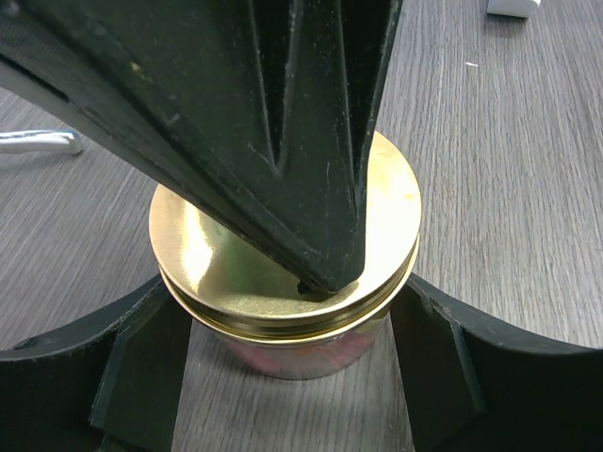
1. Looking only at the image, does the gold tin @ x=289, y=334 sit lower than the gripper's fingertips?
Yes.
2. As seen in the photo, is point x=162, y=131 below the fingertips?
No.
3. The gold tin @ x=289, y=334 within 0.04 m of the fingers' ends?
No.
